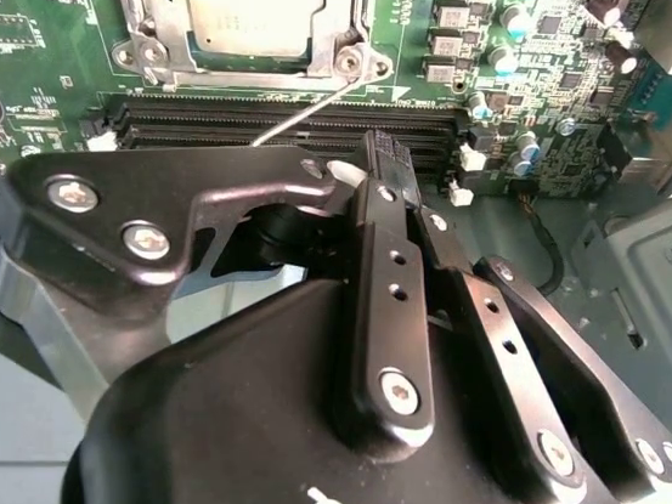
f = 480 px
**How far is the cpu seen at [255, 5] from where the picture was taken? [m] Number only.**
0.157

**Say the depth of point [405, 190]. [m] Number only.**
0.142

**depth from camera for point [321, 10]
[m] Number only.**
0.160

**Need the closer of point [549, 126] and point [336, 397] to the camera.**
point [336, 397]

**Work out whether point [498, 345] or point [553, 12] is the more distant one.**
point [553, 12]

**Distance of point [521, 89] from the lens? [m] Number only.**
0.191

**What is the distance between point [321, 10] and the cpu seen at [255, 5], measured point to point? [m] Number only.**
0.022

